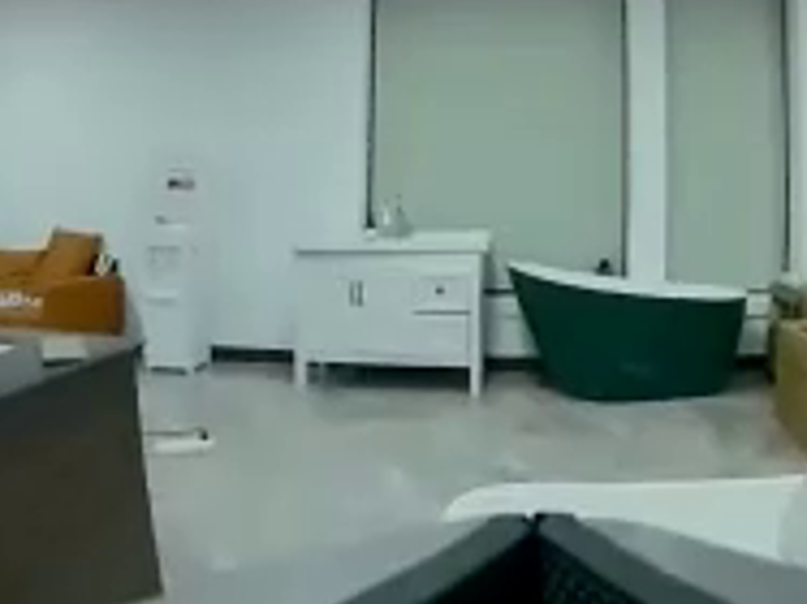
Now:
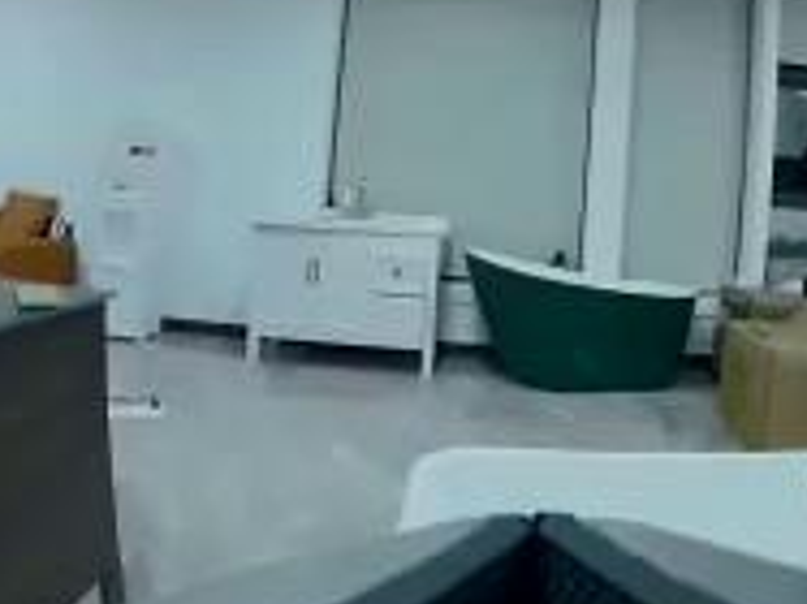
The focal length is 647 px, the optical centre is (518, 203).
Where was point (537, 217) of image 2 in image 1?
[580, 226]
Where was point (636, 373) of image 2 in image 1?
[687, 378]
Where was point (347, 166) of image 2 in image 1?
[385, 185]
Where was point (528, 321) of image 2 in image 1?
[574, 332]
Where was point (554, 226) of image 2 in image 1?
[597, 233]
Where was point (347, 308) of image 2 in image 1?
[391, 329]
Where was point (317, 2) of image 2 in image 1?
[343, 24]
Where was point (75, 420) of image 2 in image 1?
[110, 468]
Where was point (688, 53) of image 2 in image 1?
[721, 49]
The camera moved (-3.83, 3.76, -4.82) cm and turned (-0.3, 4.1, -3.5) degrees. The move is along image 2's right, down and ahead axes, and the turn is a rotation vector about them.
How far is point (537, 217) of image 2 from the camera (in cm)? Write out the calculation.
In image 1: (580, 226)
Lens distortion: small
With the camera's turn undone = (580, 226) rotated by (0.3, -4.1, 3.5) degrees = (532, 225)
Parallax in y = 225 - 217 = 8 px, too small to triangulate
Depth ~ 383.4 cm
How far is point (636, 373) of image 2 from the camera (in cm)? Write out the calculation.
In image 1: (687, 378)
Lens distortion: small
With the camera's turn undone = (687, 378) rotated by (0.3, -4.1, 3.5) degrees = (628, 380)
Parallax in x = 628 - 636 = -8 px, too small to triangulate
Depth ~ 325.6 cm
